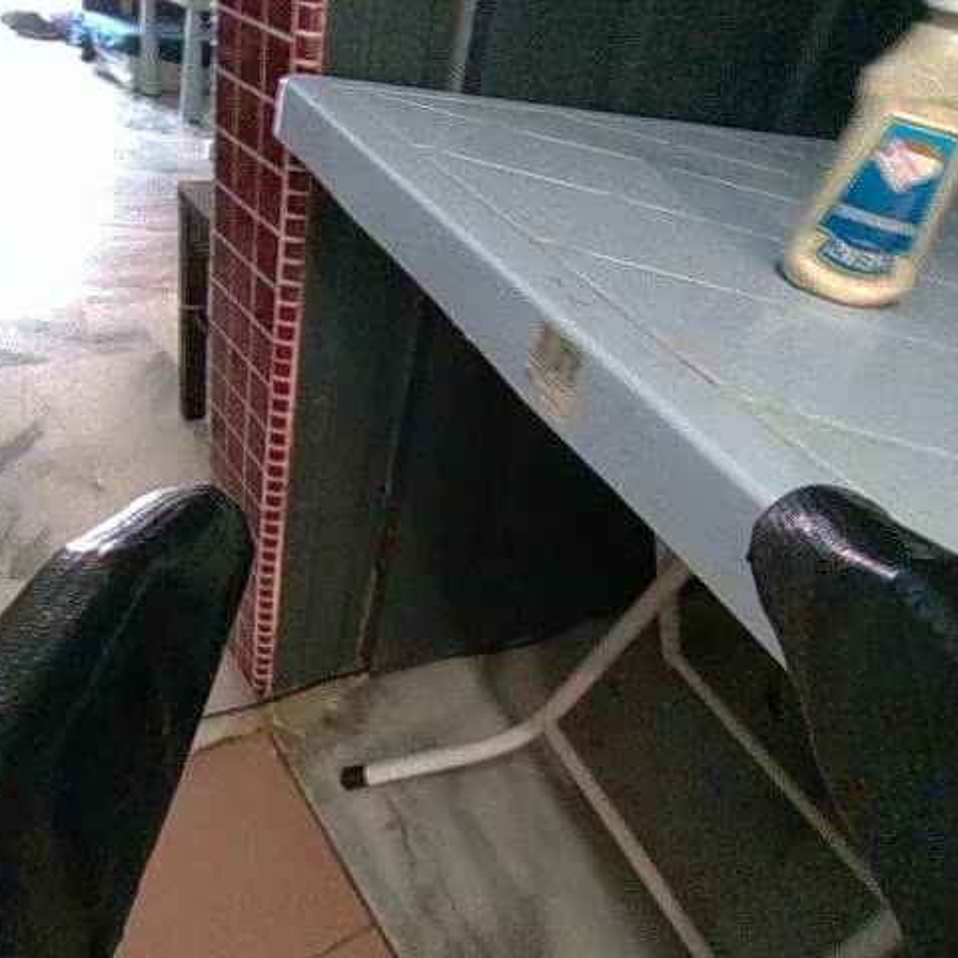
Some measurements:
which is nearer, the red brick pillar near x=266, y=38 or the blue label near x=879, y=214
the blue label
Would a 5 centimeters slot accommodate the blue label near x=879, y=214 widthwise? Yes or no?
yes
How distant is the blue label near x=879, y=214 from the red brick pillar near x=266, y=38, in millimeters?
about 464 millimeters
